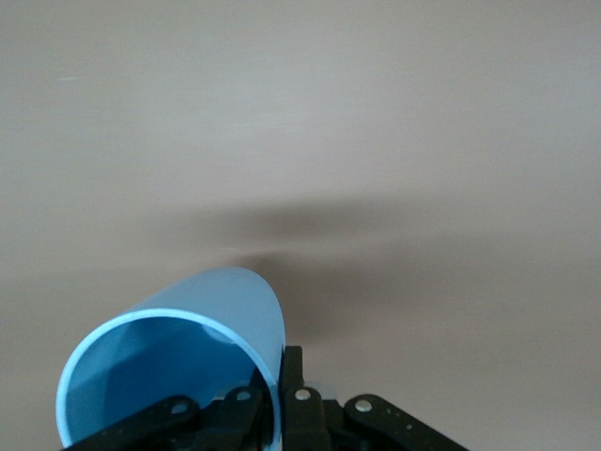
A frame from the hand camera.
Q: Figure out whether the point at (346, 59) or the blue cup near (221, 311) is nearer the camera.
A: the blue cup near (221, 311)
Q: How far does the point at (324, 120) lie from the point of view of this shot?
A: 278 millimeters
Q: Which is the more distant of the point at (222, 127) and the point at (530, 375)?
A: the point at (530, 375)
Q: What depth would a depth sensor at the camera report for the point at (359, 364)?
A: 323 millimeters
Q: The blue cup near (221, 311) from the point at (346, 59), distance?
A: 216 millimeters
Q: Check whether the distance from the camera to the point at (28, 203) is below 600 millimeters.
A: yes
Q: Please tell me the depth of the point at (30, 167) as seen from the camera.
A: 274 millimeters
